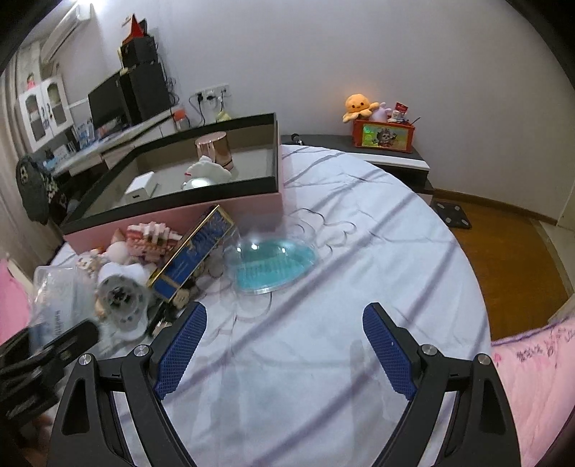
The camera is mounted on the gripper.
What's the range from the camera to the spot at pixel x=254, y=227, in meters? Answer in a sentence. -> The depth of the spot at pixel x=254, y=227 is 0.179 m.
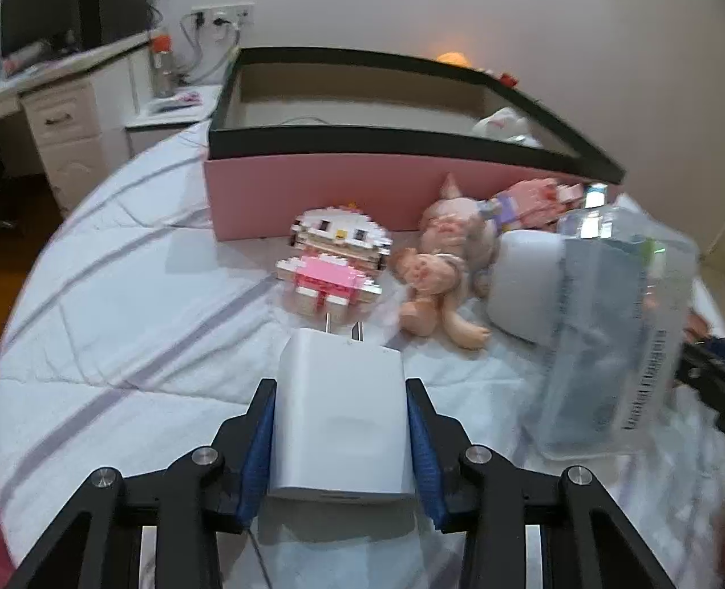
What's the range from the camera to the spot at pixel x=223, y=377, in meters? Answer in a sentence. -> The depth of the spot at pixel x=223, y=377 is 0.116 m.
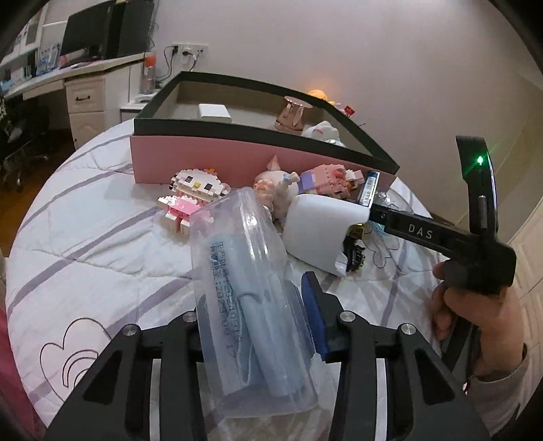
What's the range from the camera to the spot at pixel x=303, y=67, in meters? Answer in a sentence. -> The depth of the spot at pixel x=303, y=67 is 1.031 m.
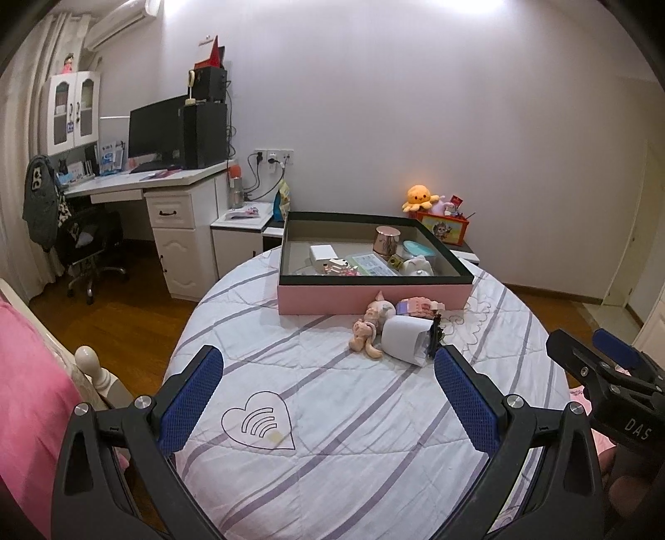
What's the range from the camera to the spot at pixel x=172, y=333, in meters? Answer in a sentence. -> The depth of the spot at pixel x=172, y=333 is 1.138 m.
